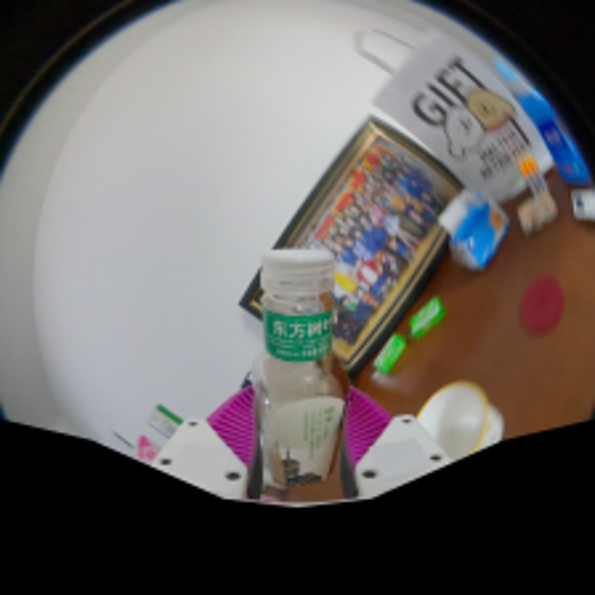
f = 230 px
(1) Give me the range from the camera to the colourful picture box @ (394, 208). Tell me briefly.
Solution: From the lens, the colourful picture box @ (394, 208) is about 481 mm away.
(2) In terms of distance to the camera, which is greater: pixel (208, 235) or the white cup @ (458, 413)? Tell me briefly.
Solution: Of pixel (208, 235) and the white cup @ (458, 413), the one with the larger depth is pixel (208, 235).
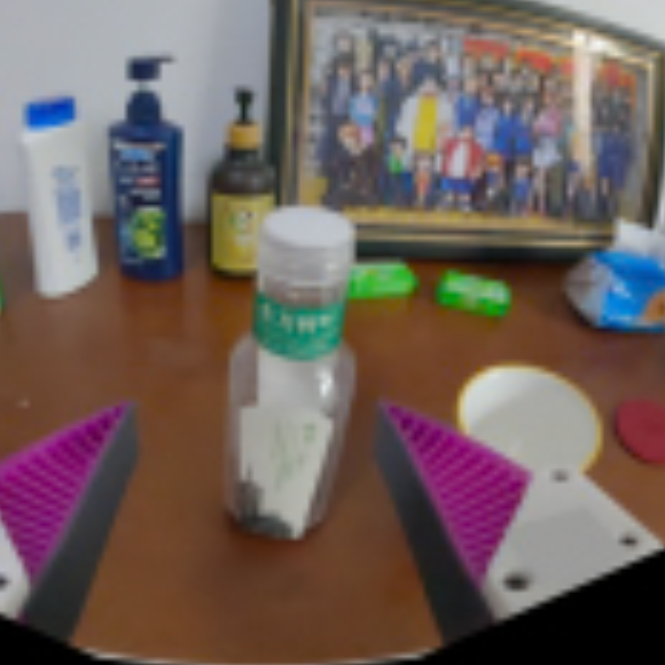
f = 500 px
(3) Give me the range from the camera to the wooden counter @ (192, 558). Tell me briefly.
Solution: From the lens, the wooden counter @ (192, 558) is about 276 mm away.
(4) In terms of distance to the camera, which is greater: pixel (392, 2) or pixel (478, 163)? Tell me briefly.
Solution: Of pixel (392, 2) and pixel (478, 163), the one with the larger depth is pixel (478, 163).
